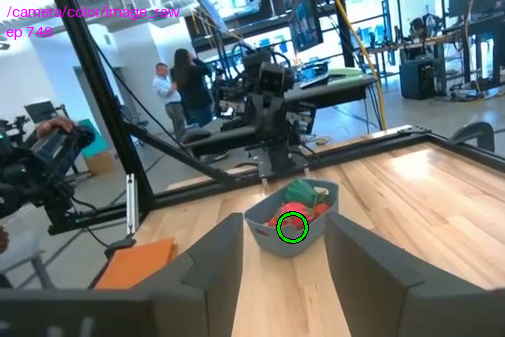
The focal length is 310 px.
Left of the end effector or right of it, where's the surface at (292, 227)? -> right
